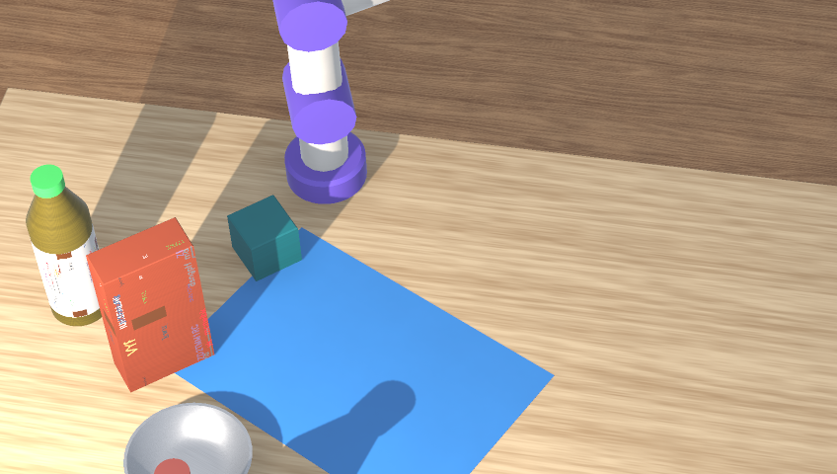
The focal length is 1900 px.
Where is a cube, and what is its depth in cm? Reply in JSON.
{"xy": [265, 237], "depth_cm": 187.2}
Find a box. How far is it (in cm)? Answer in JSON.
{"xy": [152, 303], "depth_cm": 174.5}
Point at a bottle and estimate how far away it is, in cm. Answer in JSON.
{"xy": [62, 247], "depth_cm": 178.1}
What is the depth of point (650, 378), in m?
1.81
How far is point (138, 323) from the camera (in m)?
1.75
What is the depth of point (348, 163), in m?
1.95
